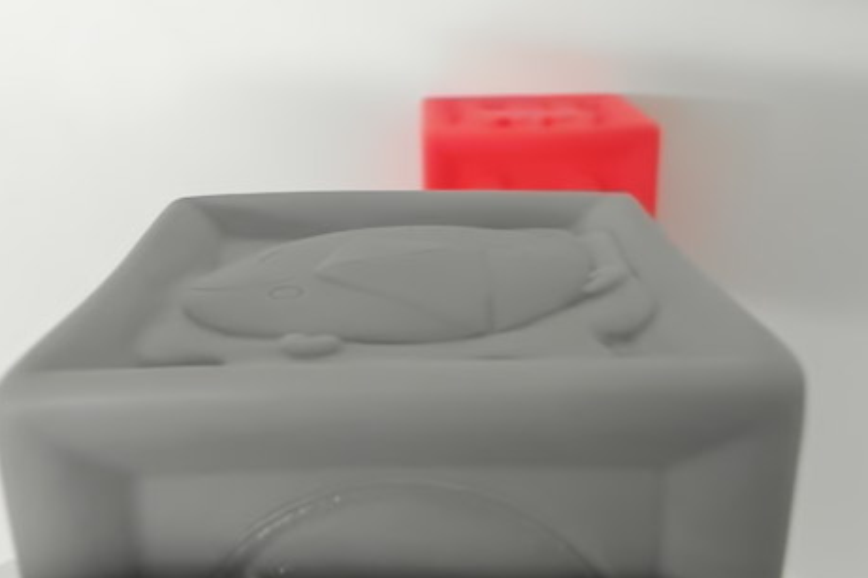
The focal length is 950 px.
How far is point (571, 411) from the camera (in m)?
0.07
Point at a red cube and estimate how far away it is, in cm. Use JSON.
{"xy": [586, 142], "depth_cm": 21.7}
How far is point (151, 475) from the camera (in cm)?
6.9
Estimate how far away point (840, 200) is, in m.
0.27
